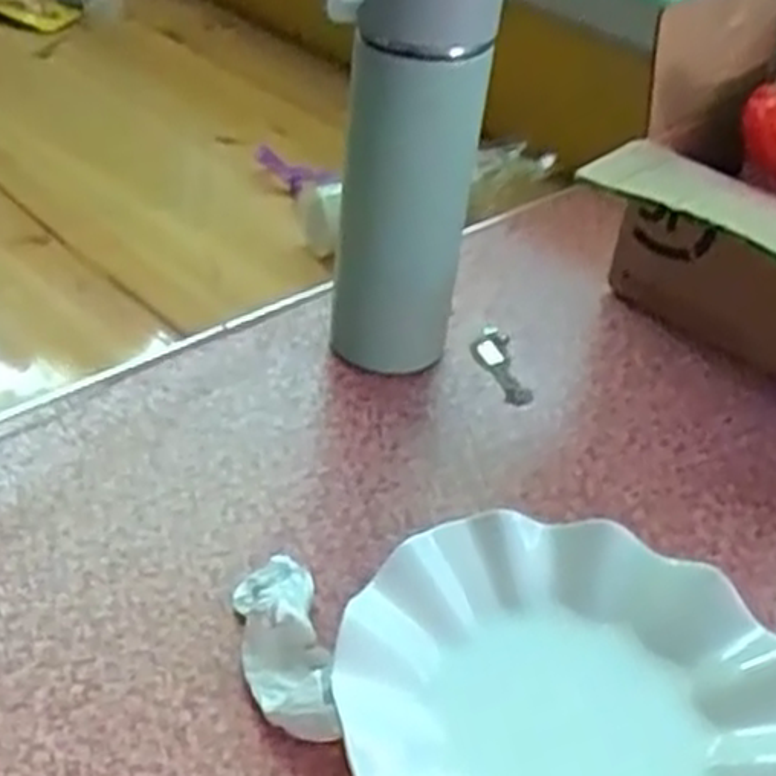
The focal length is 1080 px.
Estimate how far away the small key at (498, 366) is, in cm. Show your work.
Endpoints: (481, 333), (531, 402)
Actual span ≈ 4.9 cm
Apparent span = √((531 − 481)² + (402 − 333)²) = 85 px
Distance = focal length × actual span / apparent span = 1080 × 4.9 / 85 = 62.3 cm
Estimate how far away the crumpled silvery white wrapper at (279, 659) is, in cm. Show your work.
Endpoints: (274, 554), (305, 741)
Actual span ≈ 7.7 cm
Apparent span = √((305 − 274)² + (741 − 554)²) = 190 px
Distance = focal length × actual span / apparent span = 1080 × 7.7 / 190 = 43.8 cm
